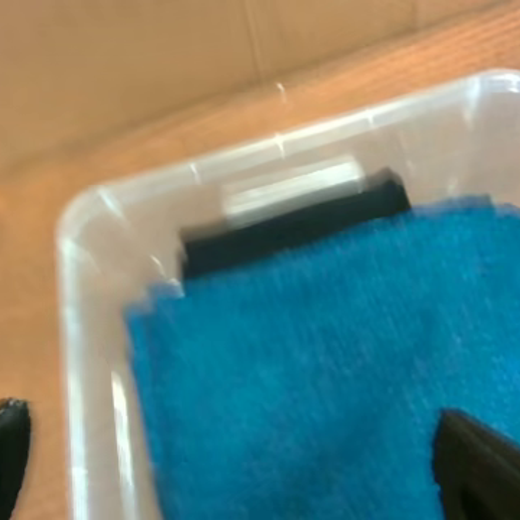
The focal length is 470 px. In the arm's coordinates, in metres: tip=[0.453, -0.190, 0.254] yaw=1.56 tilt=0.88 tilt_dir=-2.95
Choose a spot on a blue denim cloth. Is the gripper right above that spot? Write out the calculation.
Blue denim cloth: pixel (311, 353)
Where the gripper would land: (294, 446)
Gap right in the picture: about 0.012 m
Gap up in the picture: about 0.041 m
Picture right, in the arm's axes = (cos(yaw), sin(yaw)) = (cos(1.56), sin(1.56)) = (0.011, 1.000)
Picture up, in the arm's axes = (-sin(yaw), cos(yaw)) = (-1.000, 0.011)
Move = gap right * picture right + gap up * picture up = 0.012 * (0.011, 1.000) + 0.041 * (-1.000, 0.011) = (-0.041, 0.012) m
Goal = tip + move = (0.453, -0.190) + (-0.041, 0.012) = (0.412, -0.178) m
Distance to move = sqrt((-0.041)^2 + 0.012^2) = 0.043 m
Lined up (within 0.02 m)? 0.043 >= 0.02, so no
